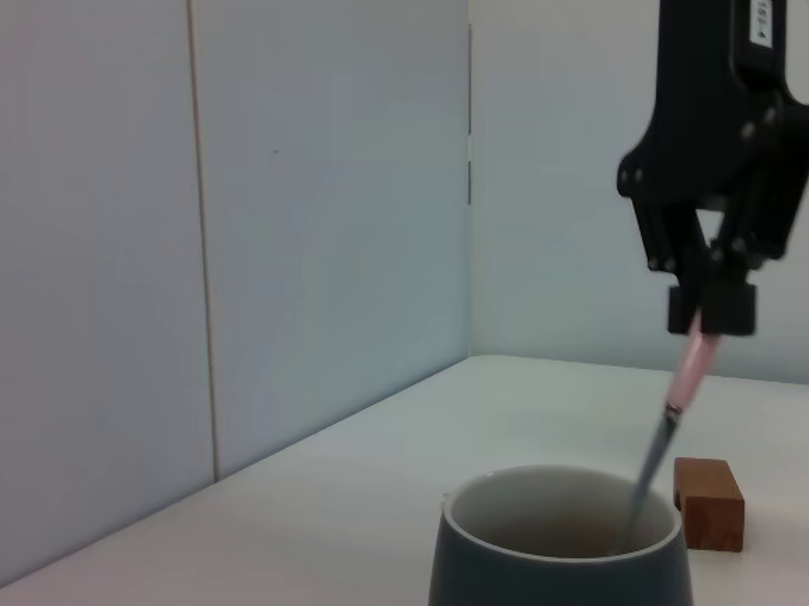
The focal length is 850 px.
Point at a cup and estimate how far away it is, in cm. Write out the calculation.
Location: (561, 592)
Opposite edges: (433, 561), (687, 561)
Size in the image = 687 - 433 = 254 px
True size ≈ 7.7 cm
Depth = focal length * true size / size in the image = 850 * 7.7 / 254 = 25.8 cm
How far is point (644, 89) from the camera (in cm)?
78.5
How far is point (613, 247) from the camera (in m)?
0.83
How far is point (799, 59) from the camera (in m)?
0.73
